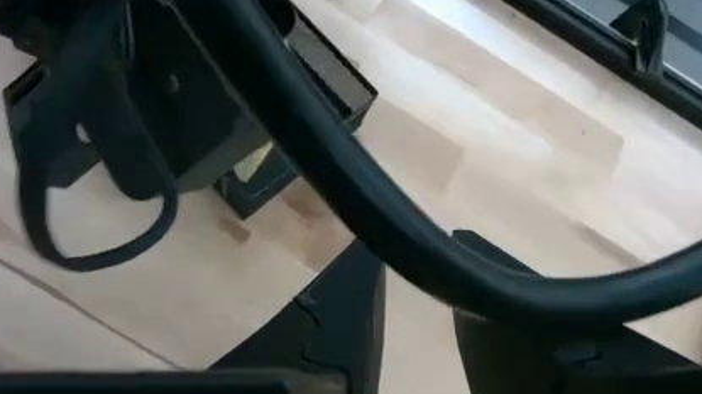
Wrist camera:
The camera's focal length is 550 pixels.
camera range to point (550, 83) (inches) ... 17
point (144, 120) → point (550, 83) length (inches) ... 14
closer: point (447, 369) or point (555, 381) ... point (555, 381)
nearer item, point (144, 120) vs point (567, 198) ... point (144, 120)
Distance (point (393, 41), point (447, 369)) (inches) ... 9
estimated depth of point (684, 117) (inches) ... 17
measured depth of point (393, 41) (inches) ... 16
